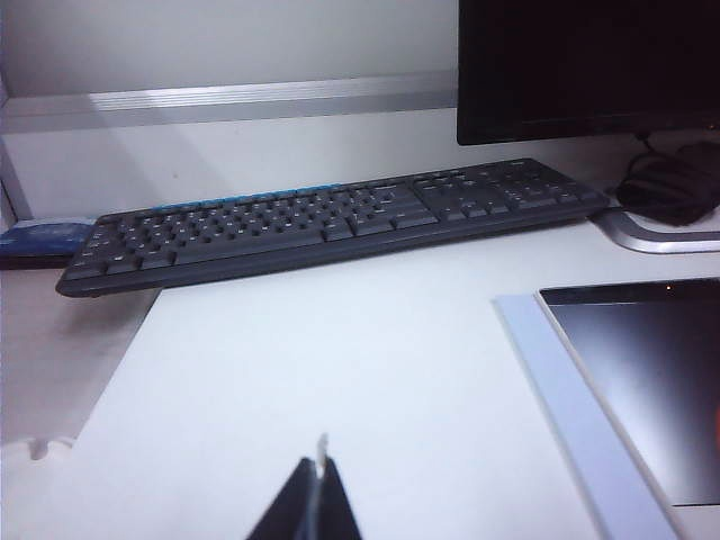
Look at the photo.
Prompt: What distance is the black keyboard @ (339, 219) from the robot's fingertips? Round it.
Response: around 13 in

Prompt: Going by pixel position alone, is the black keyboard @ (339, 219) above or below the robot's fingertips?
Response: above

